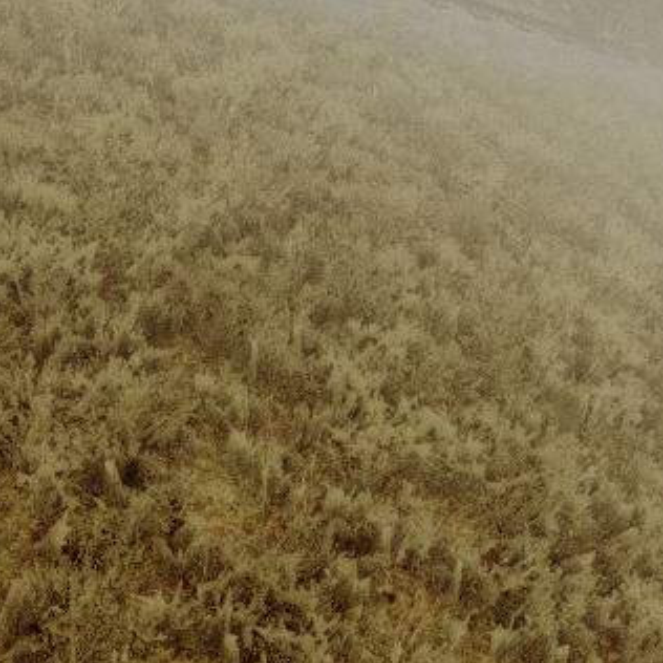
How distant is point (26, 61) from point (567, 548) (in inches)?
259

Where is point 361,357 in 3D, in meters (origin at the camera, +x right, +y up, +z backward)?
(0.22, -0.15, -4.59)

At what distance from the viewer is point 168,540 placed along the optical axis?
3.85 metres

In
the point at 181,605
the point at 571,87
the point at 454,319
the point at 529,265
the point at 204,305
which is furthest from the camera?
the point at 571,87

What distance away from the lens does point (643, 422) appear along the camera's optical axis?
559 cm

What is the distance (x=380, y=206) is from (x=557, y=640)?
3.55m

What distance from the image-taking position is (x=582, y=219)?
7538mm

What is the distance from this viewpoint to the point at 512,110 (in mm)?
9591

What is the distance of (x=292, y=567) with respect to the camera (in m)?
3.32

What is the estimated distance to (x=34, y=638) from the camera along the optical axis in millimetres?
3157

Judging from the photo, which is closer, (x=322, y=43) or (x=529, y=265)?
(x=529, y=265)

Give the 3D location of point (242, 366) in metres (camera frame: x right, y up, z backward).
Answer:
(-0.59, -0.20, -4.80)

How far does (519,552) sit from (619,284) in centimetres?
332

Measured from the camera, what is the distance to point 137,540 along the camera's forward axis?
368cm

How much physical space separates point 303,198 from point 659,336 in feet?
12.0

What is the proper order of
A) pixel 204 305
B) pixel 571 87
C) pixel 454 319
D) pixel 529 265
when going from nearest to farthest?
pixel 204 305
pixel 454 319
pixel 529 265
pixel 571 87

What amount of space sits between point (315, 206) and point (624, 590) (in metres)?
4.25

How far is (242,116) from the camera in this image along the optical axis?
6.98 metres

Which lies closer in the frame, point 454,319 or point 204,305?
point 204,305

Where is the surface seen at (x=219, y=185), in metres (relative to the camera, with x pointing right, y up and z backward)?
(-0.87, 1.17, -5.28)

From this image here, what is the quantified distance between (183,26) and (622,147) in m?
6.71

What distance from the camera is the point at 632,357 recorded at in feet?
17.9

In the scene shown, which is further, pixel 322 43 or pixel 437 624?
pixel 322 43
